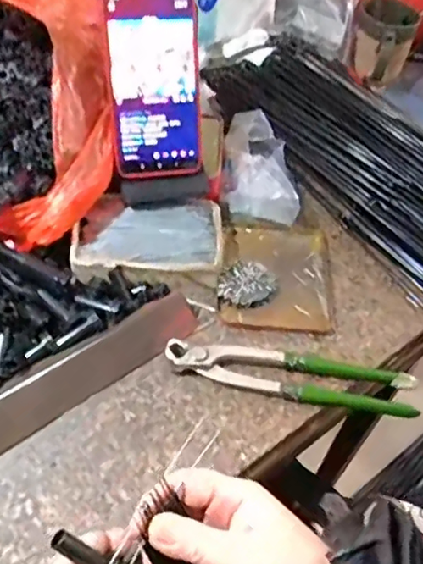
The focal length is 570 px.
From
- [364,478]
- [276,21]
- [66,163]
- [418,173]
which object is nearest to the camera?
[66,163]

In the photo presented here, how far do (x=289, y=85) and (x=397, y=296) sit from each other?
270 mm

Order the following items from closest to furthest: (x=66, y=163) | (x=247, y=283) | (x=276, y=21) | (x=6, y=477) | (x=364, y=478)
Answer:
(x=6, y=477) → (x=66, y=163) → (x=247, y=283) → (x=276, y=21) → (x=364, y=478)

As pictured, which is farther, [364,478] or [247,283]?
[364,478]

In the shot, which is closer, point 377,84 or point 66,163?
point 66,163

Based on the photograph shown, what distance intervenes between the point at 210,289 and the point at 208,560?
24.8 centimetres

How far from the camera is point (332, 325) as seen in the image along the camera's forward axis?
0.499 metres

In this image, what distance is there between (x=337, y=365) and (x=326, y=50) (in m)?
0.503

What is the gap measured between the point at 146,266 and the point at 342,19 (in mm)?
524

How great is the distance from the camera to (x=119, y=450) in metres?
0.407

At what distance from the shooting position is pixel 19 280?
1.504 feet

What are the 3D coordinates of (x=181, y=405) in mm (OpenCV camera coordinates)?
(-23, 95, 436)

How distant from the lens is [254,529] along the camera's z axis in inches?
11.76

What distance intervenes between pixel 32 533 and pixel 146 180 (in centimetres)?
29.6

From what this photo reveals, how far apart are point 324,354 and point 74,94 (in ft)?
0.977

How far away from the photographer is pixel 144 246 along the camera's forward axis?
0.503m

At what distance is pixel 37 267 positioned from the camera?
0.457 metres

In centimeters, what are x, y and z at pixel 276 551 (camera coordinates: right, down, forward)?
(3.4, 13.9, 29.2)

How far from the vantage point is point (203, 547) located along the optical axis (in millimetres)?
292

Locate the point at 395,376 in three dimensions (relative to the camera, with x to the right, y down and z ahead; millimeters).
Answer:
(148, 76, 458)

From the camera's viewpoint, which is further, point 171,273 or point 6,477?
point 171,273

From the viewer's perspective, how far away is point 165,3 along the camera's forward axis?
0.466 m

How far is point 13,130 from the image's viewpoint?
479mm
